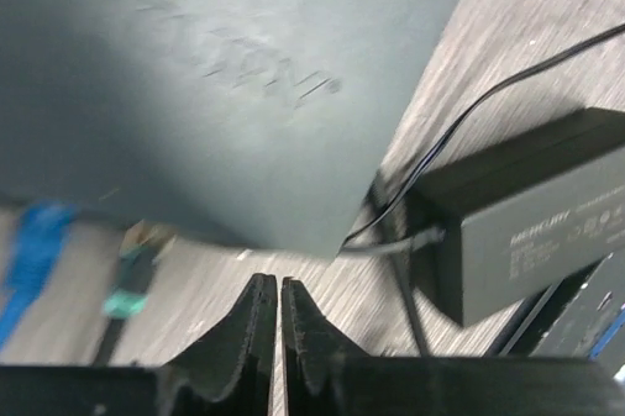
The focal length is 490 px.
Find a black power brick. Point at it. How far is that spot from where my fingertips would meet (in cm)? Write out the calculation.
Where the fingertips would meet: pixel (276, 285), depth ≈ 14.9 cm
Black power brick: pixel (542, 204), depth ≈ 18.4 cm
Forward = object depth - fingertip depth = 18.4 - 14.9 = 3.5 cm
Right of the fingertips ≈ 10.1 cm
Down from the fingertips ≈ -2.7 cm
Straight-line distance = √(forward² + right² + down²) = √(3.5² + 10.1² + (-2.7)²) = 11.0 cm
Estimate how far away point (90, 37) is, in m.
0.11
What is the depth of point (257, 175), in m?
0.14
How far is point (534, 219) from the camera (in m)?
0.19
